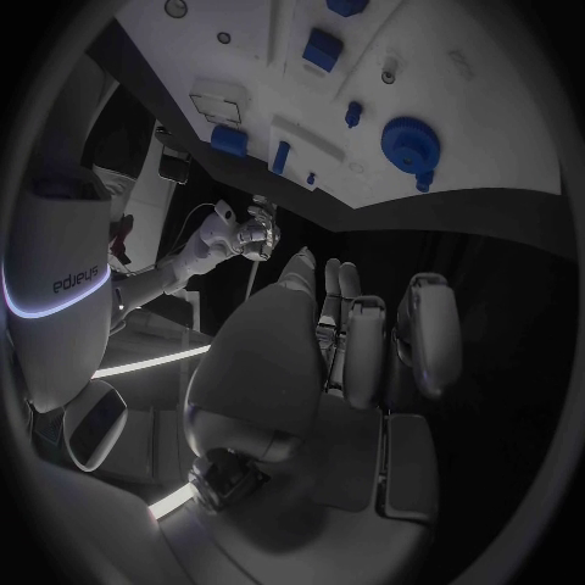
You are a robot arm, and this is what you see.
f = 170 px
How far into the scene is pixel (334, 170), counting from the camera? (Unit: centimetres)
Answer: Somewhere near 22.8 cm.
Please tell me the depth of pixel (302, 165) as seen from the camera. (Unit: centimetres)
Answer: Approximately 25.2 cm.
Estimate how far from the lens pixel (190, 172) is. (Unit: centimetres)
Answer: It's about 118.1 cm away.
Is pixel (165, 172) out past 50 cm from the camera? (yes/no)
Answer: yes
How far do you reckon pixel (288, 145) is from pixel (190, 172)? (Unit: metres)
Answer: They're about 1.535 m apart.
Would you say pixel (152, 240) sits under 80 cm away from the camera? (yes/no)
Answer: no
